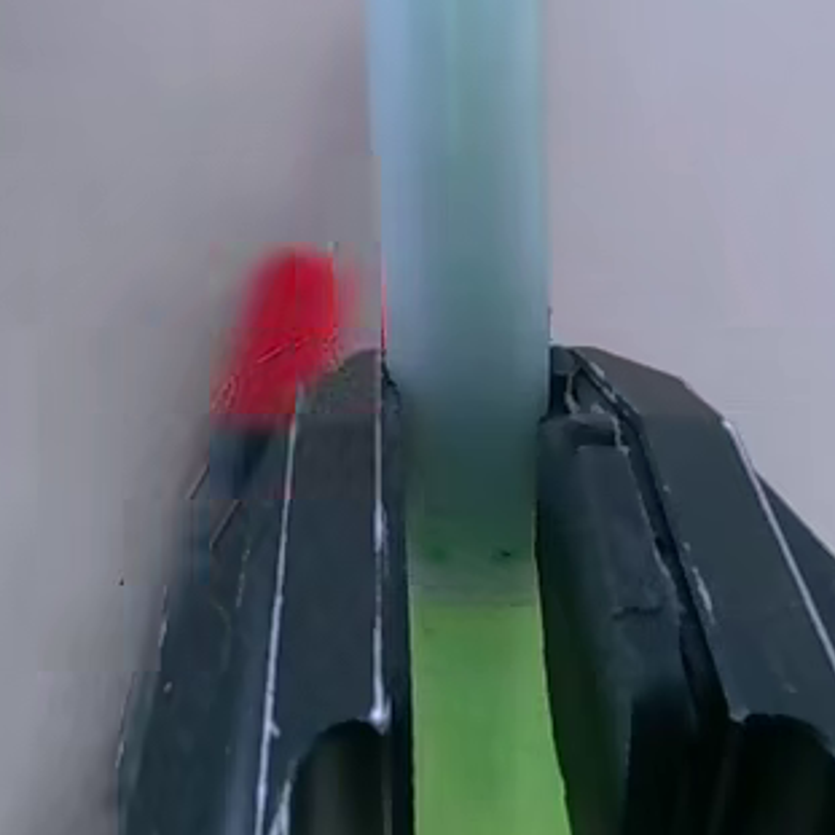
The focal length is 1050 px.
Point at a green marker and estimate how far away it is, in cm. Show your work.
Pixel: (455, 46)
Endpoints: (388, 305), (549, 299)
Span in pixels = √((549 − 388)² + (305 − 299)²) = 161 px
Physical span ≈ 1.3 cm
Distance from the camera = focal length × physical span ÷ span in pixels = 1050 × 1.3 ÷ 161 = 8.5 cm
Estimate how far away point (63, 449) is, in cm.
17.4
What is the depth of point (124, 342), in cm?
18.4
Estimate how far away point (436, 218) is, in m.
0.083
